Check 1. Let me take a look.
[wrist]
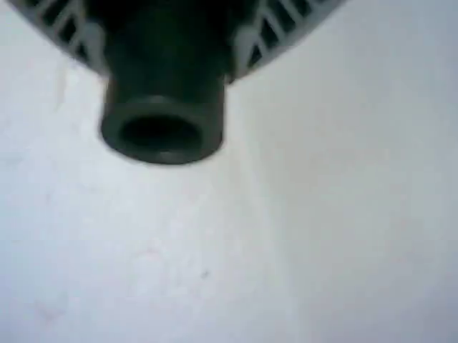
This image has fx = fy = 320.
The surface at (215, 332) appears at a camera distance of 25 centimetres.
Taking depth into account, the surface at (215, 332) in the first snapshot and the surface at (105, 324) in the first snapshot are 9 centimetres apart.
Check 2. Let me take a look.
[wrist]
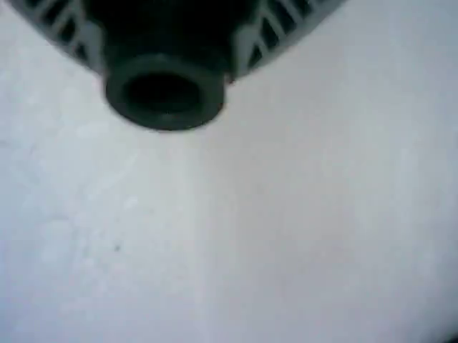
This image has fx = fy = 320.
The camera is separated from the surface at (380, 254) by 21 centimetres.
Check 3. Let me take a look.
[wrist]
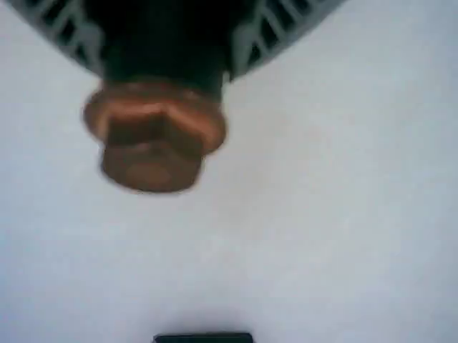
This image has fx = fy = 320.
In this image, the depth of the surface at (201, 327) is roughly 19 centimetres.
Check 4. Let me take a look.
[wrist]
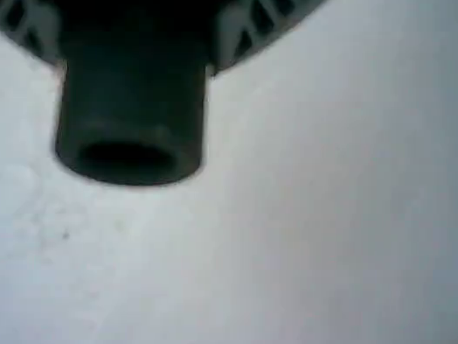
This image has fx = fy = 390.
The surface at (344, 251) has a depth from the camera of 27 centimetres.
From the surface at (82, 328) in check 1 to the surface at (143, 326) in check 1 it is 5 centimetres.
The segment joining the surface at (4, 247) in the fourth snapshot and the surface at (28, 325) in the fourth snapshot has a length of 5 centimetres.
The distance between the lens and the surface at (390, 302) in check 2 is 20 centimetres.
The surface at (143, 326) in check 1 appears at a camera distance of 26 centimetres.
